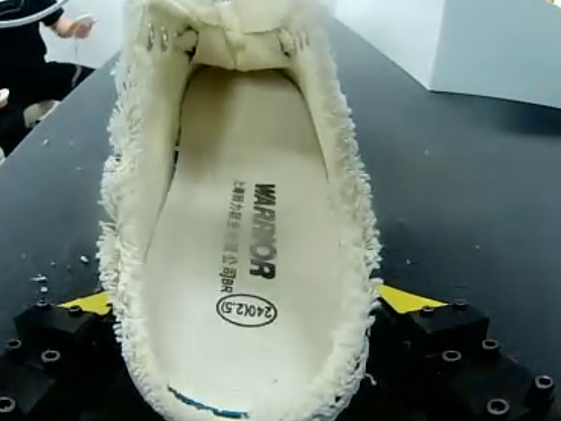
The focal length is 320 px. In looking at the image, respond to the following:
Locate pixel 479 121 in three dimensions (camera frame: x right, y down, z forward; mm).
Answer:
(189, -77, 252)

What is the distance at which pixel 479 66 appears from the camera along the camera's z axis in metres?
0.277

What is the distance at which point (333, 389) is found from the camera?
73mm

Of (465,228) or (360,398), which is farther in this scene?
(465,228)

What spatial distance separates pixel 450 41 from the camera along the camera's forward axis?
0.259 metres

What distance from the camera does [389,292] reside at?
0.099 m

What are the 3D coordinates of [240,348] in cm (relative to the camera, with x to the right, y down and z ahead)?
(-1.1, 4.0, 8.6)

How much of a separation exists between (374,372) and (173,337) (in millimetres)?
68

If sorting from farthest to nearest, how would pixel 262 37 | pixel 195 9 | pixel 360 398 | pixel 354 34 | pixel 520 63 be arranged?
pixel 354 34, pixel 520 63, pixel 262 37, pixel 195 9, pixel 360 398

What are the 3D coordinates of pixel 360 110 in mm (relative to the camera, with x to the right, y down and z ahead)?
(66, -80, 249)

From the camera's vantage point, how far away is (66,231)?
13.9 cm

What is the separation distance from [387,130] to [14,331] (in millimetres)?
259

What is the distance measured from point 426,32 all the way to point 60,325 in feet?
1.198

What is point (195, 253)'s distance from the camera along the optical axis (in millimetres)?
106

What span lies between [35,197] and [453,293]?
0.232 metres

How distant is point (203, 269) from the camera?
4.05 inches

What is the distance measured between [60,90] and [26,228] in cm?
123.2

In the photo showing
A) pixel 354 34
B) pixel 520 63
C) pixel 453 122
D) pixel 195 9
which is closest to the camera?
pixel 195 9

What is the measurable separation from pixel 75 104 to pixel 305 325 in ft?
0.935

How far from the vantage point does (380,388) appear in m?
0.097

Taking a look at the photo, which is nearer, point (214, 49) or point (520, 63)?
point (214, 49)

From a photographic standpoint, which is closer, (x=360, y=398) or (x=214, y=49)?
(x=360, y=398)

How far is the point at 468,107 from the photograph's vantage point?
27.3cm
